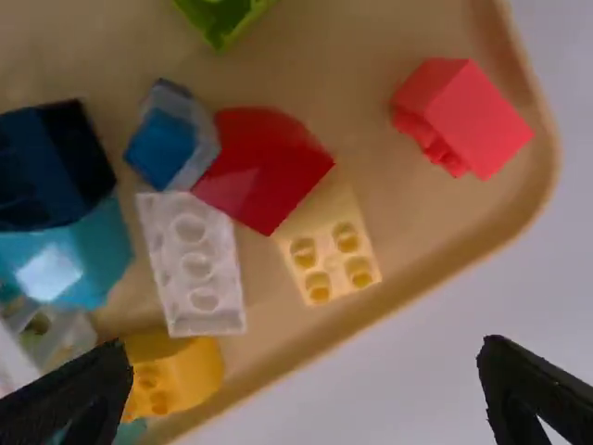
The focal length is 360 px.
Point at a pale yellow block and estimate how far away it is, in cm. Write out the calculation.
Pixel: (328, 255)
Opposite edges: (282, 255), (363, 225)
Size in pixels = √((363 - 282)² + (255 - 225)²) = 86 px
True size ≈ 3.3 cm
Depth = focal length · true size / size in pixels = 360 · 3.3 / 86 = 13.8 cm
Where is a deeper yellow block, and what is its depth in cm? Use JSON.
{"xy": [186, 372], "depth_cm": 16.0}
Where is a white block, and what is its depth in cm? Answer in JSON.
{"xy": [192, 269], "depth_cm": 14.4}
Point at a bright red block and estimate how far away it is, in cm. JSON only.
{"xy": [472, 115], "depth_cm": 10.8}
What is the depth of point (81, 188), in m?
0.109
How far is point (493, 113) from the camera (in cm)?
10.8
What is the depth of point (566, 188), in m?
0.158
